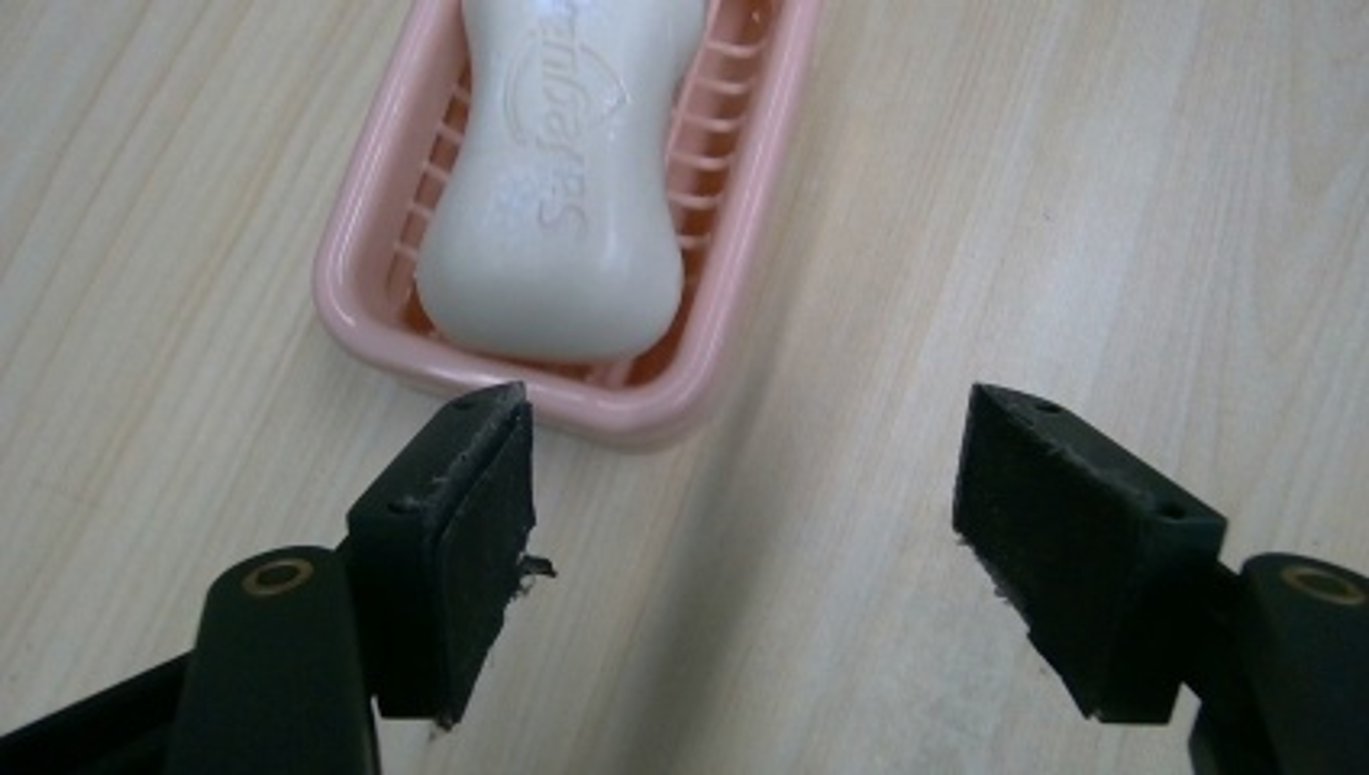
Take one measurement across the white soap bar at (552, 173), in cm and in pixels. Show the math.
Actual size ≈ 3.9 cm
Edge pixels: (453, 164), (662, 184)
Size in pixels = sqrt((662 - 453)^2 + (184 - 164)^2) = 210 px
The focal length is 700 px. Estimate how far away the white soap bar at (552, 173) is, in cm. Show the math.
Distance from the camera = focal length * actual size / size in pixels = 700 * 3.9 / 210 = 13.0 cm
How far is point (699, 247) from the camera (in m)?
0.153
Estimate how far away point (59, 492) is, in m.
0.166
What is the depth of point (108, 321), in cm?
17.2
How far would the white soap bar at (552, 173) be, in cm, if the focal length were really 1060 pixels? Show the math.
Distance from the camera = focal length * actual size / size in pixels = 1060 * 3.9 / 210 = 19.7 cm
